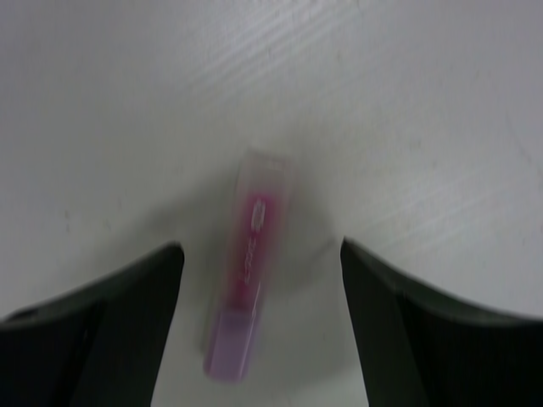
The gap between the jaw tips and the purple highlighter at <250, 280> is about 15mm.
